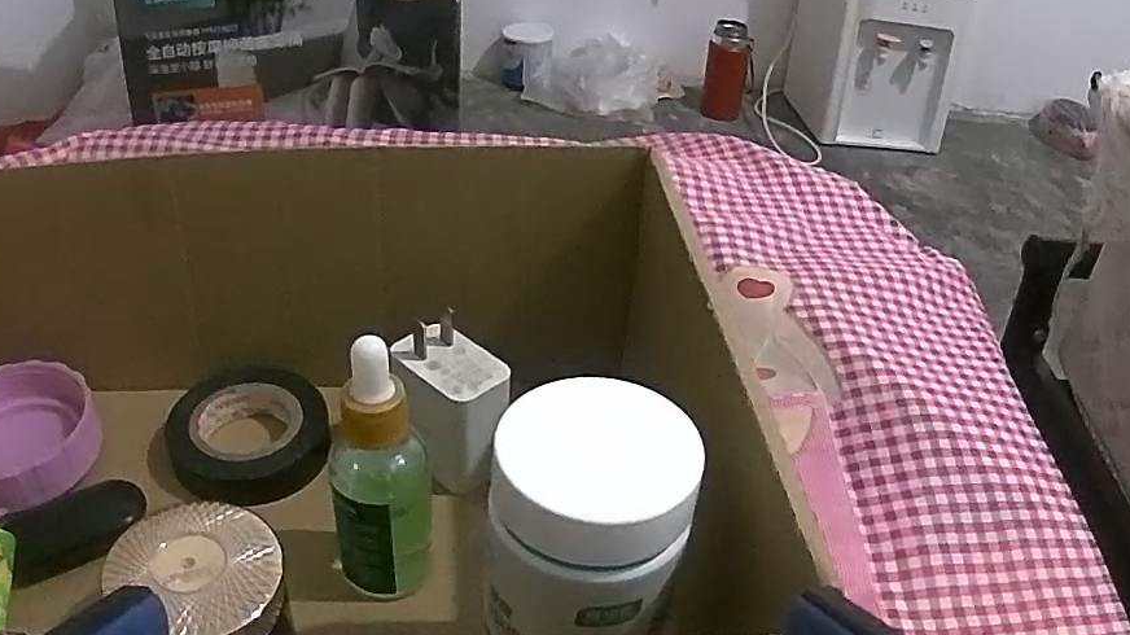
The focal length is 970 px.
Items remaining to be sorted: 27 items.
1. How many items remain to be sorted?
27 items
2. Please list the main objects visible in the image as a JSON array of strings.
["open cardboard box", "purple lid", "roll of black tape", "green dropper bottle", "white plug adapter", "white jar", "round clear-topped container", "black rounded object", "pink checkered cloth", "red thermos", "white water dispenser", "printed product box"]
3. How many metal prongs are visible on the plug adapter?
There are two metal prongs visible.
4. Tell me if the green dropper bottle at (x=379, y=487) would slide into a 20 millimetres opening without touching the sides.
no
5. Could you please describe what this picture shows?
The picture shows an open cardboard box holding assorted small household items, set on a pink checkered cloth, with a thermos and a water dispenser in the background.
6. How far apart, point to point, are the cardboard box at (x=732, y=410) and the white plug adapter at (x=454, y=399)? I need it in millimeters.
113
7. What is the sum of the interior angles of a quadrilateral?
360 degrees
